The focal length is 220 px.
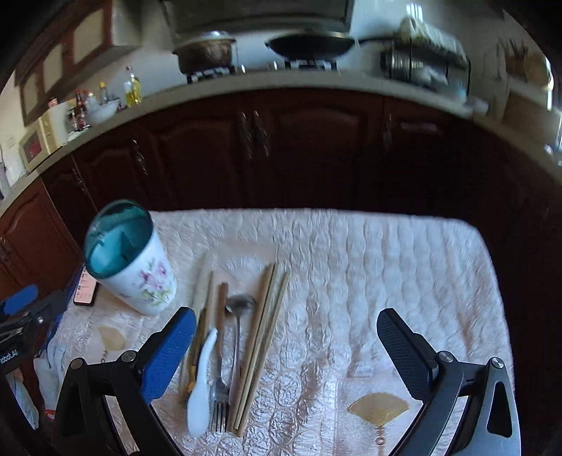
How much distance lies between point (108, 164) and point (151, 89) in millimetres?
616

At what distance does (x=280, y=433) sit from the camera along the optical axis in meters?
0.164

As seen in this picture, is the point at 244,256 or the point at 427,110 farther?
the point at 427,110

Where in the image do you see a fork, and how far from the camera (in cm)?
(218, 403), 18.9 cm

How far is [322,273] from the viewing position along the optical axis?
0.295 m

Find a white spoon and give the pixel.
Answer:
(201, 386)

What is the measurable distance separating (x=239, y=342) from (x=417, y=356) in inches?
8.54

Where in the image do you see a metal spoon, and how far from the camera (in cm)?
(239, 309), 27.1 cm

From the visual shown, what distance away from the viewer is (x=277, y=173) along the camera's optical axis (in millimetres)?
680

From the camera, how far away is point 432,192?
0.663m

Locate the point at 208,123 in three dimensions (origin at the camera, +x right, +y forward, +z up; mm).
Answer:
(-230, 560, 387)

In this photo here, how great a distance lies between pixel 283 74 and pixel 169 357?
631 mm

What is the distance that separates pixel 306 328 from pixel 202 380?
139mm

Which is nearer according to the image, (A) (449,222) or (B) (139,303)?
(B) (139,303)

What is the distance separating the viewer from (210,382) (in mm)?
205

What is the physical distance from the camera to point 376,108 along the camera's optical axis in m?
0.502

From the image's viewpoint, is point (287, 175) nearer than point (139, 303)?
No

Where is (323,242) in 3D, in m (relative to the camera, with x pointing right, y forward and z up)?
(0.058, 0.309, 0.010)

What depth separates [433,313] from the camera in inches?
8.91

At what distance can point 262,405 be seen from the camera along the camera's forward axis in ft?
0.621

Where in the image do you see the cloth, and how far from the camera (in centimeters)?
(379, 407), 17.0 centimeters
